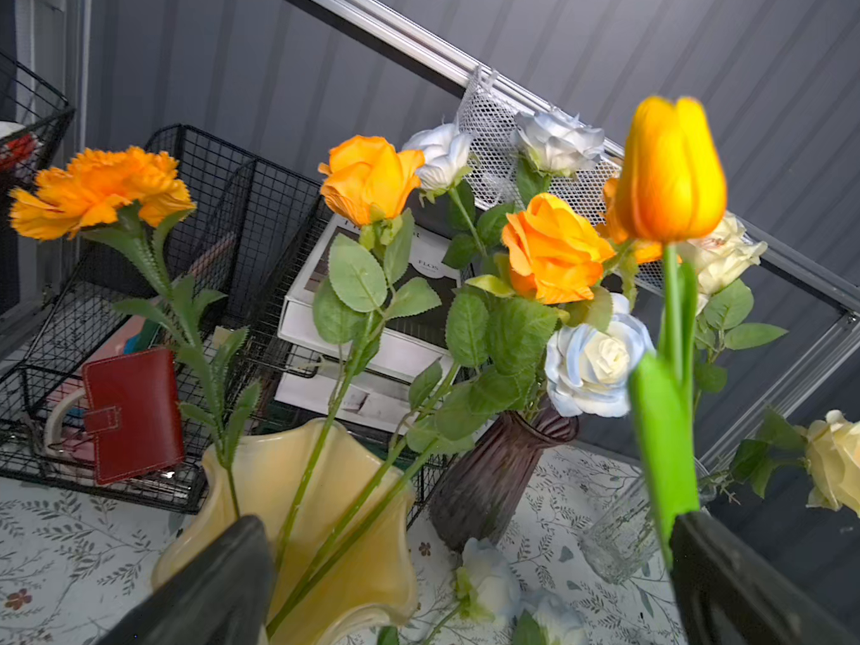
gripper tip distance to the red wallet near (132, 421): 0.43 m
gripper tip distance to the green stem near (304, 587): 0.27 m
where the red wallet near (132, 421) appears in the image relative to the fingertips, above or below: above
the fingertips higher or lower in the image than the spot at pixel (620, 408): lower
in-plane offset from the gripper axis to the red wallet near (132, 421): 0.31 m left, 0.19 m down
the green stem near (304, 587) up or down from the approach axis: down
